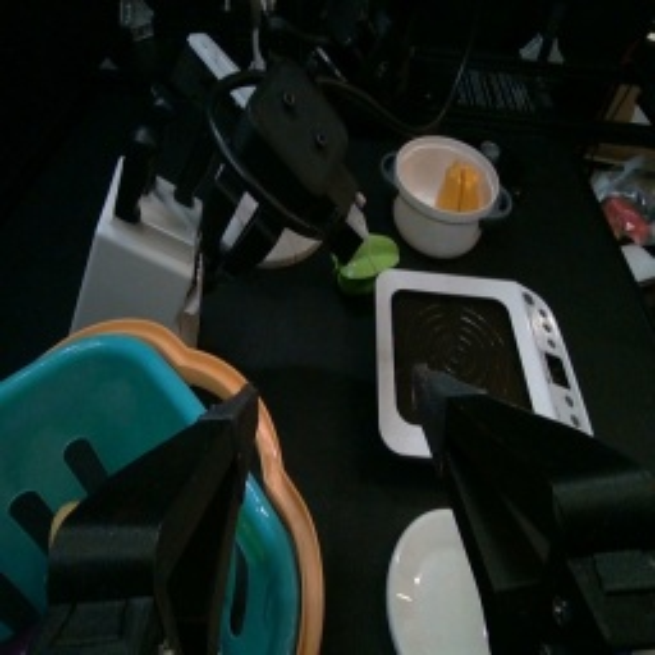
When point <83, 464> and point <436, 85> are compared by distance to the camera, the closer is point <83, 464>.
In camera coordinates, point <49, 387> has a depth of 228 mm.
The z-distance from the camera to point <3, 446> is 225 mm.
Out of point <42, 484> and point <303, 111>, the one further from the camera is point <42, 484>.
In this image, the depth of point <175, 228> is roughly 303 mm.
